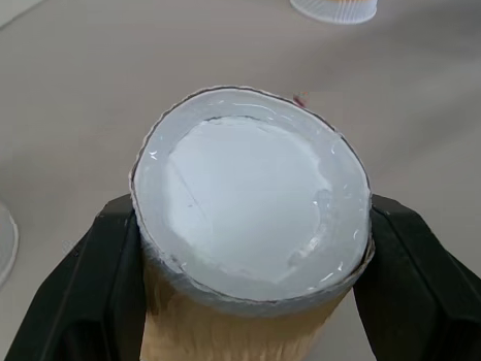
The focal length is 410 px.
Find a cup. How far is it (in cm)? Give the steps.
Pixel: (250, 192)
Edge pixels: (145, 256), (372, 245)
Apparent span = sqrt((372 - 145)^2 + (256 - 245)^2) = 227 px
True span: about 4.3 cm
Distance = focal length * true span / apparent span = 410 * 4.3 / 227 = 7.8 cm
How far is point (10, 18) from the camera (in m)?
0.31
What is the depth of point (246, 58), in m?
0.28
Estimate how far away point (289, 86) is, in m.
0.27
